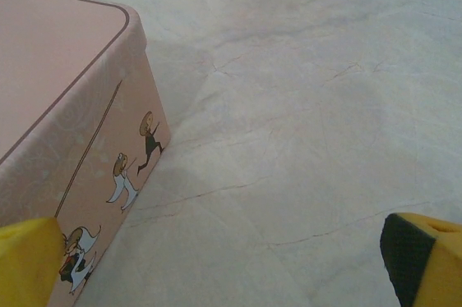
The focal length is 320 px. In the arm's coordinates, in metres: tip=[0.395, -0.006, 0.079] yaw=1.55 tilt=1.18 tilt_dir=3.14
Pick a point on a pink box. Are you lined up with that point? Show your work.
Pink box: pixel (61, 110)
Going straight down, the gripper lands at: (230, 290)
Offset right in the picture ≈ -0.051 m
Offset up in the picture ≈ 0.034 m
Picture right, in the arm's axes = (cos(yaw), sin(yaw)) = (cos(1.55), sin(1.55)) = (0.021, 1.000)
Picture up, in the arm's axes = (-sin(yaw), cos(yaw)) = (-1.000, 0.021)
Move = offset right × picture right + offset up × picture up = -0.051 × (0.021, 1.000) + 0.034 × (-1.000, 0.021) = (-0.035, -0.050) m
New position = tip + move = (0.395, -0.006) + (-0.035, -0.050) = (0.360, -0.056) m
Distance to move = √((-0.035)² + (-0.050)²) = 0.061 m
Lined up (within 0.02 m)? 0.061 ≥ 0.02, so no
